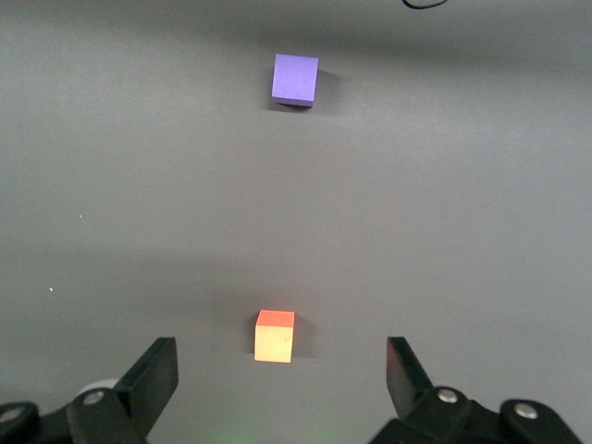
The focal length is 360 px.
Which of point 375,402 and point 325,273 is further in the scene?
point 375,402

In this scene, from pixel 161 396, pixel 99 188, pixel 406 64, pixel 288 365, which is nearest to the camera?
pixel 161 396

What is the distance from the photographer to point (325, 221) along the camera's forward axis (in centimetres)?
60.5

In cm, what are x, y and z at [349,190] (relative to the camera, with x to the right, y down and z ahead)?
(8.4, -5.5, 59.5)

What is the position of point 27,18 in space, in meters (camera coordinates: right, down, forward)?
(-0.430, -0.324, 0.564)

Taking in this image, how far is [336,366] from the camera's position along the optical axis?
650 millimetres

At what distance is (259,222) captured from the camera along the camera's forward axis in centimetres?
60.9

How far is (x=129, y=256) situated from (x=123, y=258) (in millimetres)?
11

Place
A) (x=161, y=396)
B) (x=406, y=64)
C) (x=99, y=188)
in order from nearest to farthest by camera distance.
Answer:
(x=161, y=396)
(x=406, y=64)
(x=99, y=188)

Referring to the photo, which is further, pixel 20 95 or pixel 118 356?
pixel 118 356

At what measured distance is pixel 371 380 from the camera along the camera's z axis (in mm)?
653

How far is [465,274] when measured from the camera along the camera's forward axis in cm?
61.4

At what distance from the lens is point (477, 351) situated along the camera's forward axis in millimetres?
637

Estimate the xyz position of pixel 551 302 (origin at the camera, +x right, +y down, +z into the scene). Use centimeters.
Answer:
(44.1, 13.7, 61.7)

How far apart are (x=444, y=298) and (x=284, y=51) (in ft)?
1.613

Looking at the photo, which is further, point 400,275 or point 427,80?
point 400,275

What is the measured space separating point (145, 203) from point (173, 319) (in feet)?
0.703

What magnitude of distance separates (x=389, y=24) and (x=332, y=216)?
313 millimetres

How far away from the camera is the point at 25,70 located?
22.74 inches

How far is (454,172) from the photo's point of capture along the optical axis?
1.919 feet

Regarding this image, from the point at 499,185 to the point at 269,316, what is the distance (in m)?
0.443

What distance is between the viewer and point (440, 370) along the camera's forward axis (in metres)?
0.646

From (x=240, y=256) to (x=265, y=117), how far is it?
0.237 metres
